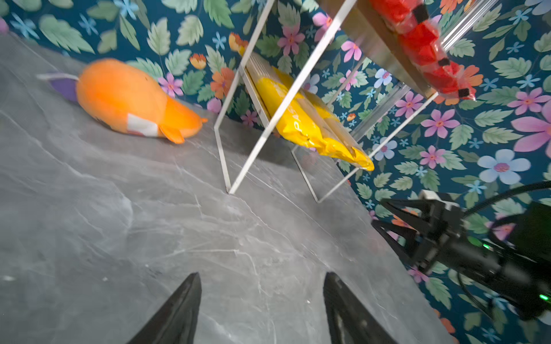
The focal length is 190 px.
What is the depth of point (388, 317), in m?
0.408
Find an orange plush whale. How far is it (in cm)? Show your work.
Pixel: (115, 91)
Endpoints: (104, 123), (142, 71)
Size in pixels = √((142 - 104)² + (123 - 71)²) = 64 px
Actual size ≈ 9.6 cm
Distance = focal length × actual size / size in pixels = 190 × 9.6 / 64 = 28.5 cm
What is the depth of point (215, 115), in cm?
55.1
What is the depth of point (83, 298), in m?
0.189
